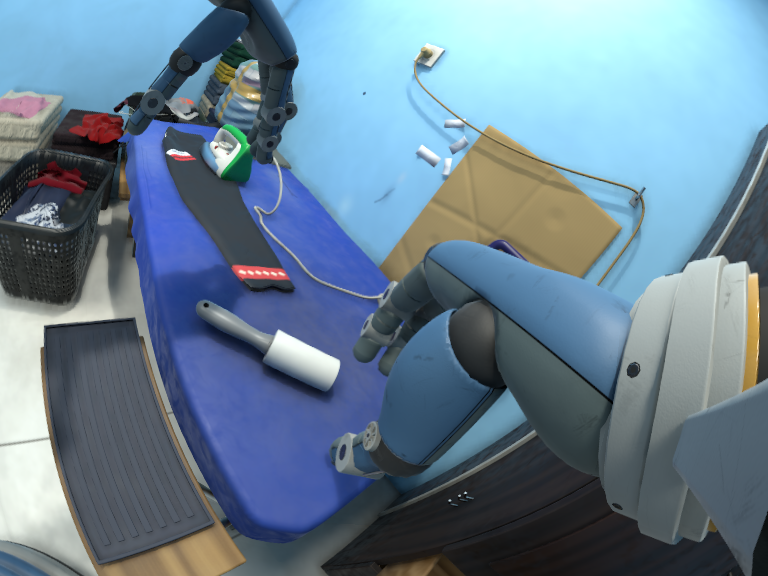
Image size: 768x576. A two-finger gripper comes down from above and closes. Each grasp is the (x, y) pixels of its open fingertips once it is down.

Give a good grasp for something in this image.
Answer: [[251, 361], [264, 328]]

